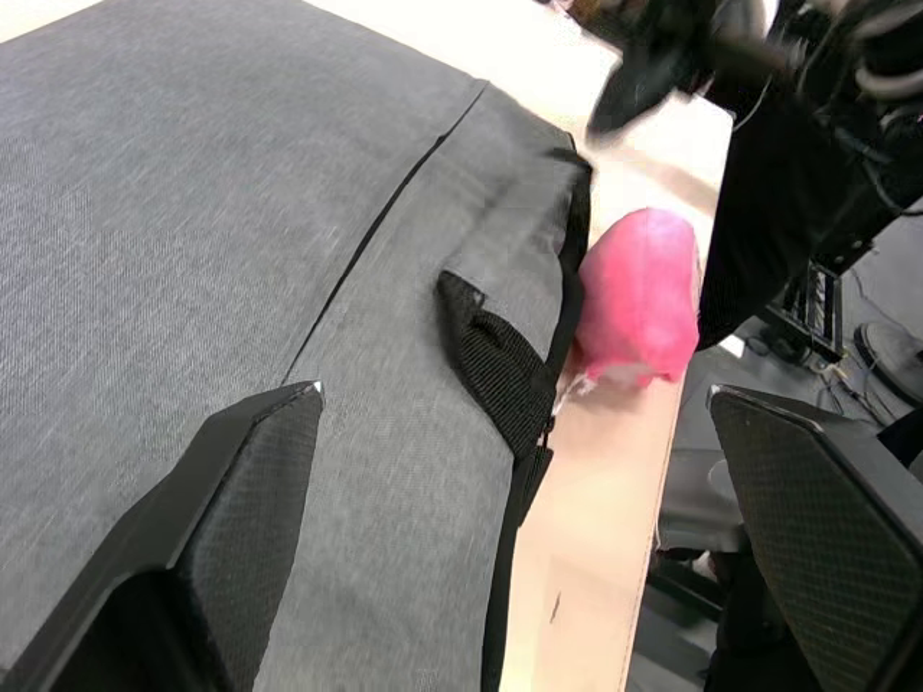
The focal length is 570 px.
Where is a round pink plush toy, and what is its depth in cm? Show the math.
Position in the image: (639, 274)
Edges: (635, 384), (639, 211)
Apparent size = sqrt((639 - 635)^2 + (384 - 211)^2) = 173 px
Actual size: about 8.9 cm
Depth = focal length * actual size / apparent size = 570 * 8.9 / 173 = 29.3 cm
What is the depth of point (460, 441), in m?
0.205
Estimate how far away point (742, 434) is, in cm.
9.2
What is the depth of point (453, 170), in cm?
30.4
